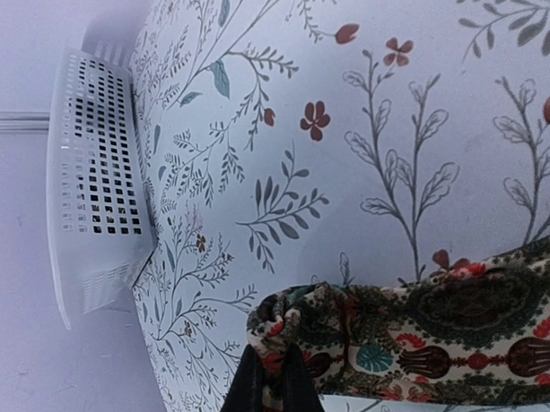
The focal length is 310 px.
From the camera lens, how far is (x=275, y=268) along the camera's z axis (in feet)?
0.49

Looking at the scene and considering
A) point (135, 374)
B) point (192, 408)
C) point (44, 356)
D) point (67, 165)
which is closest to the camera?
point (67, 165)

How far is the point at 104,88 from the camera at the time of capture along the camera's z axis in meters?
0.32

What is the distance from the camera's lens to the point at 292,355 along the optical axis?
8.3cm

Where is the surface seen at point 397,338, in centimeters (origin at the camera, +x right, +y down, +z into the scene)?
(4.0, 4.4, 8.9)

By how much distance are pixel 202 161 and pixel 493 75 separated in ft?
0.58

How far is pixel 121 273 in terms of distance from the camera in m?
0.28

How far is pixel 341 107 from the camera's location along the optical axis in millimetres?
114

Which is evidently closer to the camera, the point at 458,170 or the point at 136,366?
the point at 458,170

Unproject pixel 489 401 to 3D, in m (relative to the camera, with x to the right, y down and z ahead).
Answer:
(0.065, 0.060, 0.064)

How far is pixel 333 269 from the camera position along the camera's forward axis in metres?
0.12

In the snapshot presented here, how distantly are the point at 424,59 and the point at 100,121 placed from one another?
1.059 ft

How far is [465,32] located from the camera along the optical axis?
72 mm

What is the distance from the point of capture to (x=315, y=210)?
0.419 feet

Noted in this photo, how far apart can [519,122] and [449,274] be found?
49 mm

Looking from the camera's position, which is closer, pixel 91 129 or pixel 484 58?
pixel 484 58

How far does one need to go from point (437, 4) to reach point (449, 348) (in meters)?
0.11

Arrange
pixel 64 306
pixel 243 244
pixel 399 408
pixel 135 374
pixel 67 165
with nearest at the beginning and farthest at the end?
pixel 399 408 < pixel 243 244 < pixel 64 306 < pixel 67 165 < pixel 135 374

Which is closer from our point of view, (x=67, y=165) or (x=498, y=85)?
(x=498, y=85)

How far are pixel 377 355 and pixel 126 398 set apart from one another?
46.3 cm

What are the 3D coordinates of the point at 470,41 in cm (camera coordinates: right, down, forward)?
(6.1, -5.1, 7.2)

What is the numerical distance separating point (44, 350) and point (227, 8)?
50.1cm

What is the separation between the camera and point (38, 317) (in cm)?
35.1
